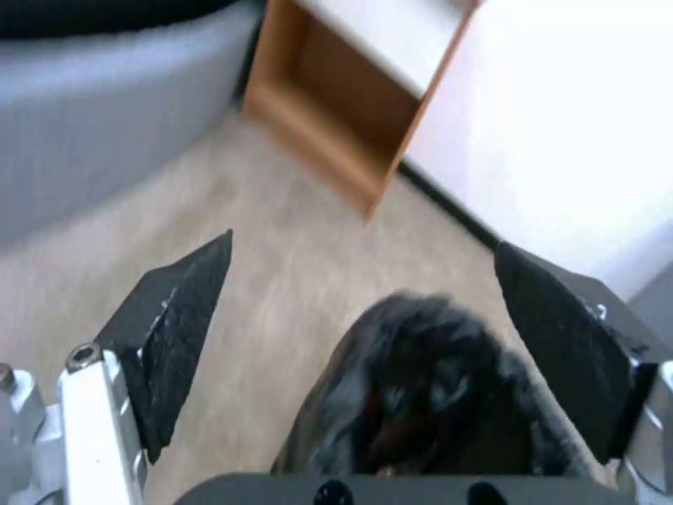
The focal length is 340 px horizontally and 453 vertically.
Measured from the camera, the point at [644, 247] sits behind the point at [64, 229] by 51.6 centimeters.
From the lens, the point at [432, 353] is about 33.8 centimeters away.
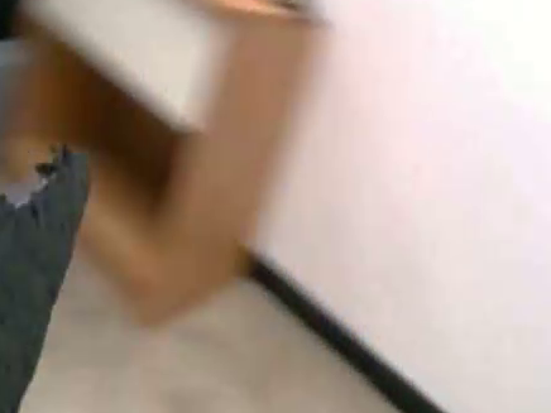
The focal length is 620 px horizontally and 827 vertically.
From the lens, the point at [458, 67] is about 106.2 centimeters away.
